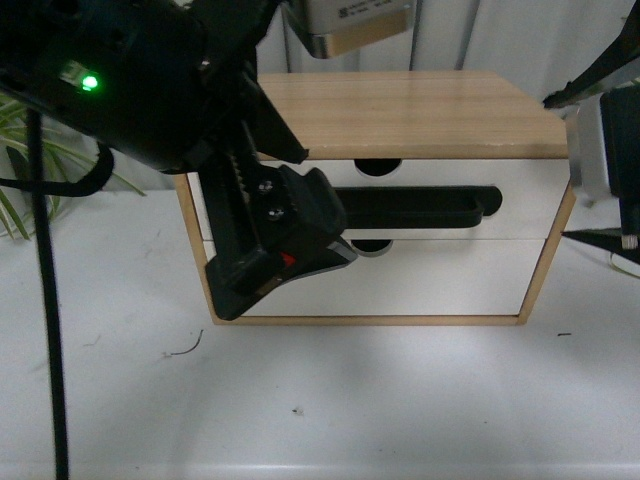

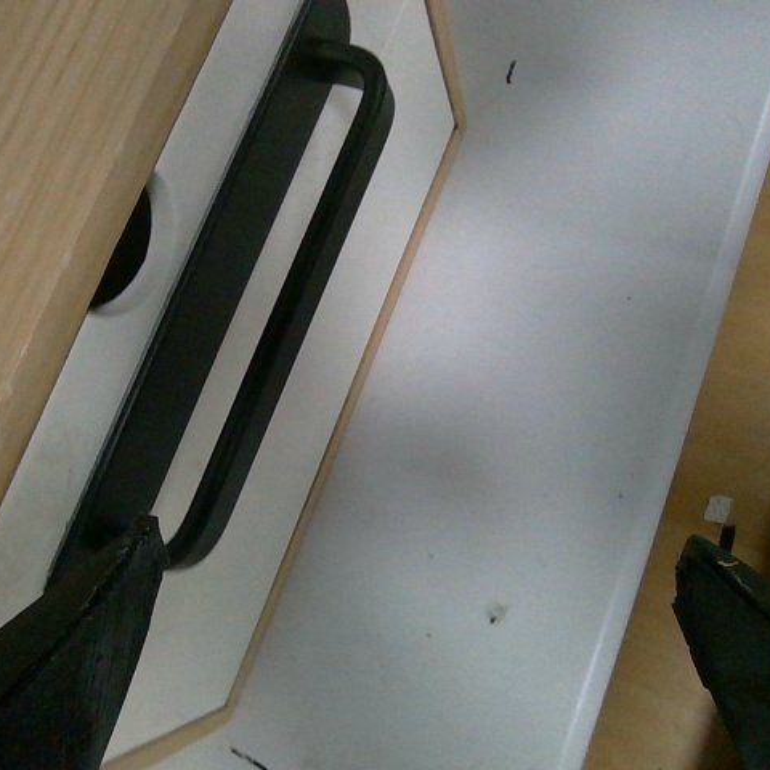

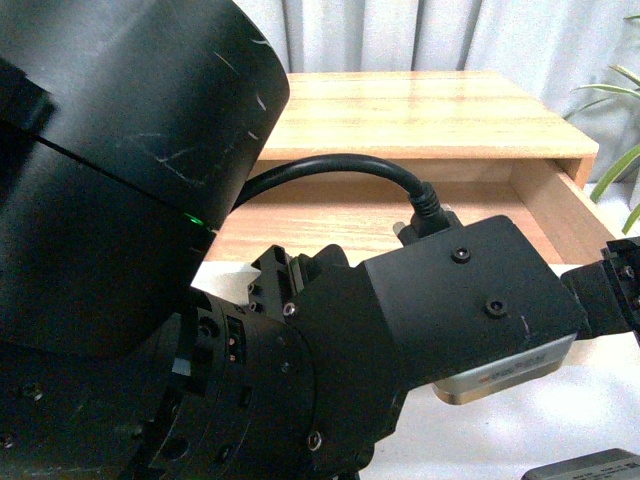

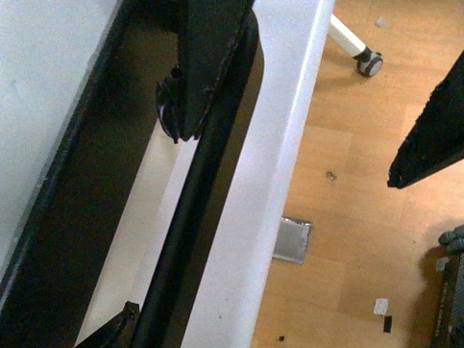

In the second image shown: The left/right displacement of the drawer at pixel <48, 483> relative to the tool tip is 8.5 cm left.
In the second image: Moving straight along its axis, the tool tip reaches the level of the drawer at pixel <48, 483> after 5.0 cm.
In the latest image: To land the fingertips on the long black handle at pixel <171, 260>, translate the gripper 2.9 cm left, 1.8 cm up and 0.1 cm back.
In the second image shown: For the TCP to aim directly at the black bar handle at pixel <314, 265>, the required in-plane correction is 1.9 cm left and 1.0 cm up.
